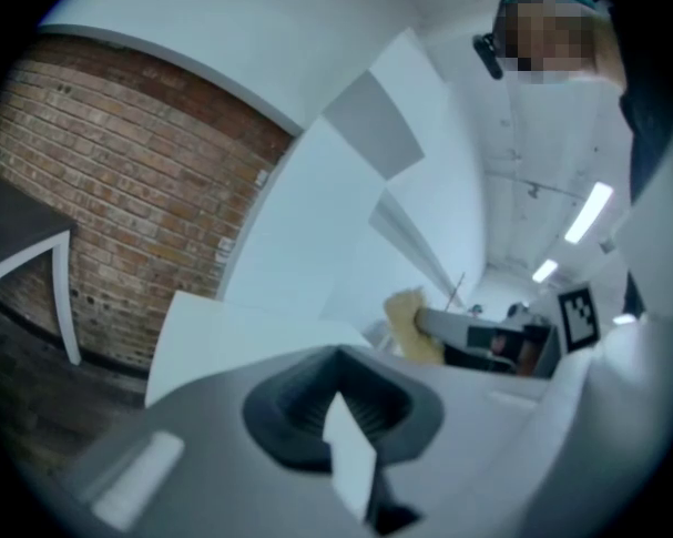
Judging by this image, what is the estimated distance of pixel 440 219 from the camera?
1183 millimetres

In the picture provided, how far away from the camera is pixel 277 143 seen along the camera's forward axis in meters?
0.546

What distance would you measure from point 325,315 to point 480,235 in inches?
114.39

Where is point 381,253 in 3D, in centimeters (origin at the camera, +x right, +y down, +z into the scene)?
(32.0, -10.9, 115.2)

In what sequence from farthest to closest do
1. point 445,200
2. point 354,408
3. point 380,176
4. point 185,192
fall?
point 445,200, point 380,176, point 185,192, point 354,408

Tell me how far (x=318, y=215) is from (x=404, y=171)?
0.574m

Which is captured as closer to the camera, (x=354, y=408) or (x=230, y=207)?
(x=354, y=408)

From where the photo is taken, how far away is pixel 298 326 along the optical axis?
0.613 meters

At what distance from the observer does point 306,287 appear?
0.653 m

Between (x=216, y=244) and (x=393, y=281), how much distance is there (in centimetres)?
125.0

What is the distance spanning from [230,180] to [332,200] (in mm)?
392

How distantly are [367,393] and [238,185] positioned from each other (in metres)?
0.710

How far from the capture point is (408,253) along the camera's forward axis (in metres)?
1.352

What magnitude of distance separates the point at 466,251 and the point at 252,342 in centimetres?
253.2

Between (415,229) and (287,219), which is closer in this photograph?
(287,219)

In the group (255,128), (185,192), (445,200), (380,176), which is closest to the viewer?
(185,192)

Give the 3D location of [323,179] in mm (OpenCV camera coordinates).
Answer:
(-45, -308, 528)

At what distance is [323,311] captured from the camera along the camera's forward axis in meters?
1.048

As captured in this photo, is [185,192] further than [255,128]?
No

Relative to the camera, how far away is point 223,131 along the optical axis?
1.387 ft

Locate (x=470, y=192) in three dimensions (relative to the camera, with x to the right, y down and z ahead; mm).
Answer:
(1515, -851, 1484)

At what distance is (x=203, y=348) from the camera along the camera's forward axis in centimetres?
28.7

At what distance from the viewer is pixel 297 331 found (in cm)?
58.0
